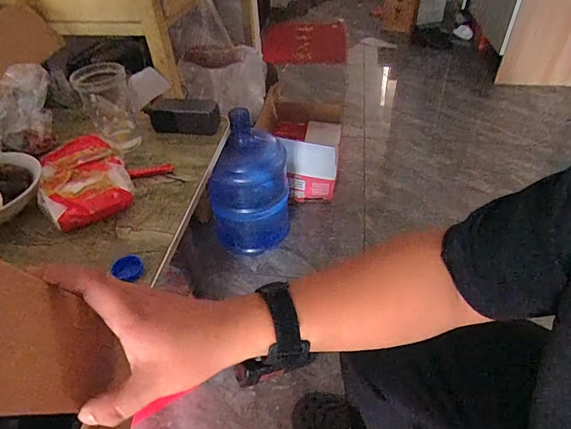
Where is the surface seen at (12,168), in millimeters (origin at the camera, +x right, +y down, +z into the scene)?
(-429, -72, 607)

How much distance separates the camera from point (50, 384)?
0.247m

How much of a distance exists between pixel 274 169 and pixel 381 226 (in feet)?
1.416

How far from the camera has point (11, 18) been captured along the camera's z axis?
2.626ft

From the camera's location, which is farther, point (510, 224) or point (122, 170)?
point (122, 170)

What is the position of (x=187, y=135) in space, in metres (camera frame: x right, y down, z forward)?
(-0.197, -0.159, 0.776)

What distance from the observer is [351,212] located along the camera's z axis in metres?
1.386

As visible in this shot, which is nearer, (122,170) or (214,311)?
(214,311)

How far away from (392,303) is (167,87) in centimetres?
84.8

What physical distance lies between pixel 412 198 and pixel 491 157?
18.19 inches

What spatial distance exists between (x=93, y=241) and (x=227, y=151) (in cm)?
50.0

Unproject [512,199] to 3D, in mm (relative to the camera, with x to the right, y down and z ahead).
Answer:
(196, -13, 335)

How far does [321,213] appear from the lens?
1371 millimetres

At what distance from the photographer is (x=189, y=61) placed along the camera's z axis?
118.4cm

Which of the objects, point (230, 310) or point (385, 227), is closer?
point (230, 310)

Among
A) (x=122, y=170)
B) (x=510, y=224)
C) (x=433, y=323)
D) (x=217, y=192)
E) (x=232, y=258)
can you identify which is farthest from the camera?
(x=232, y=258)

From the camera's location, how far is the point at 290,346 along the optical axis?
32.3cm

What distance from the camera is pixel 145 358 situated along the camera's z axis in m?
0.281

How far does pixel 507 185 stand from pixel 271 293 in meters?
1.474

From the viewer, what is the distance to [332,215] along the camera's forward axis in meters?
1.366

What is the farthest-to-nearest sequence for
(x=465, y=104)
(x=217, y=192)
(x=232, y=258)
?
(x=465, y=104), (x=232, y=258), (x=217, y=192)

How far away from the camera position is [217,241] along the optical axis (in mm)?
1120

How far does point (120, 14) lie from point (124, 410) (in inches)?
34.44
